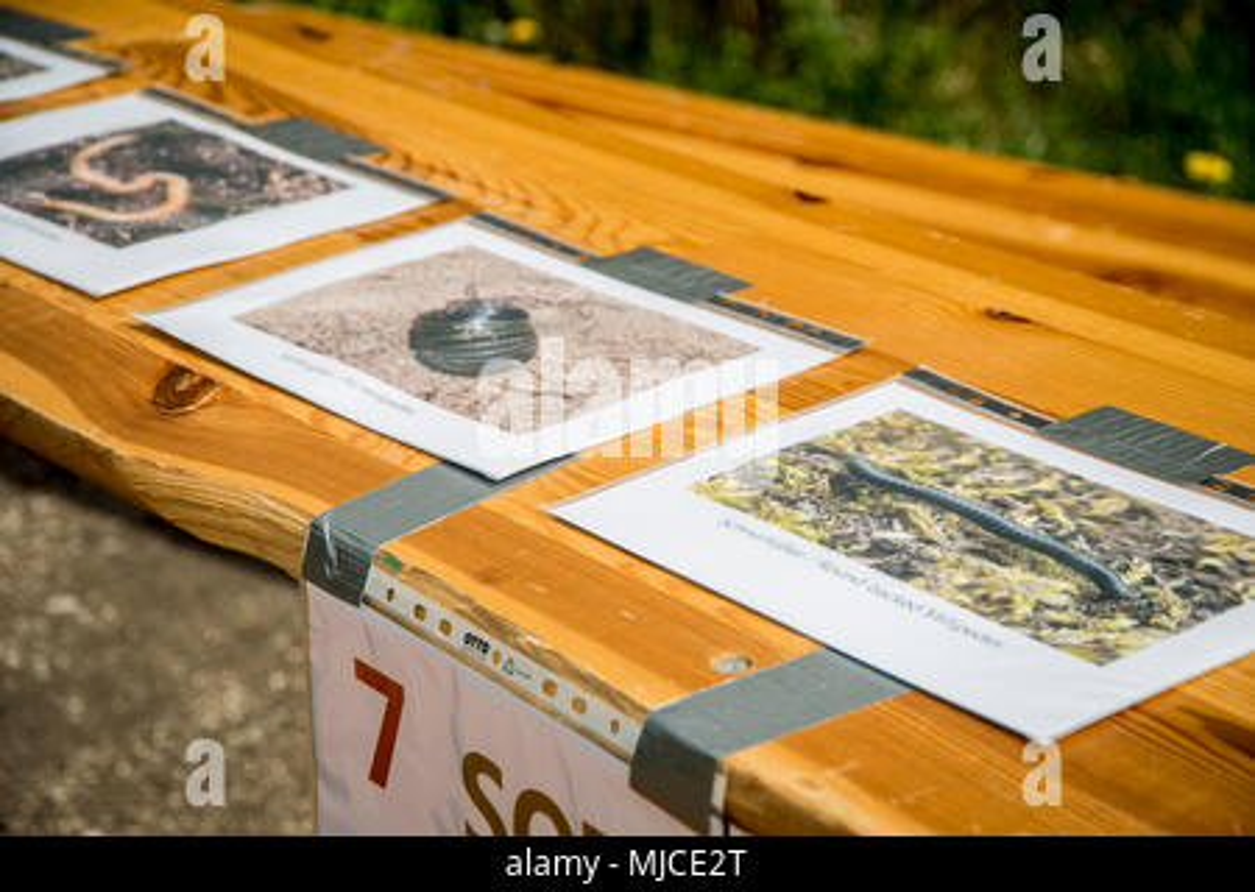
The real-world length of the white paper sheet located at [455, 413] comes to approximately 33.4 cm.
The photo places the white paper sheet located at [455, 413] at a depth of 118.9 cm.
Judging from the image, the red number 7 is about 5.3 cm long.
